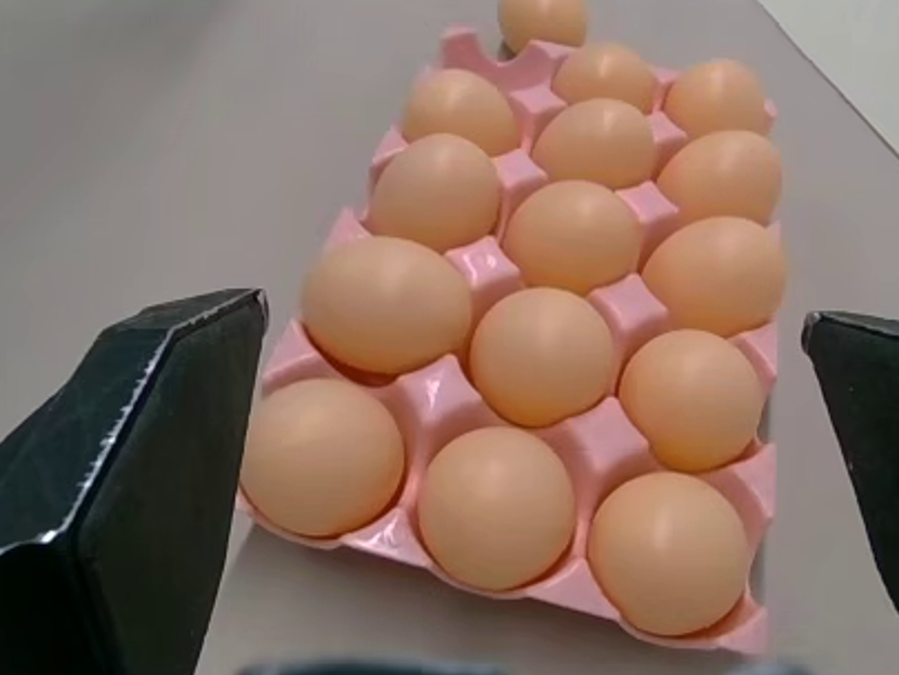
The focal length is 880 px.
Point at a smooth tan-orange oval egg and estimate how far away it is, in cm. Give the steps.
Pixel: (387, 305)
Edges: (302, 305), (471, 305)
Apparent span = 471 - 302 = 169 px
Physical span ≈ 4.7 cm
Depth = focal length · physical span / apparent span = 880 · 4.7 / 169 = 24.5 cm
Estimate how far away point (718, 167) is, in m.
0.296
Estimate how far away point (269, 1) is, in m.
0.411
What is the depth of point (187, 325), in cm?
7.9
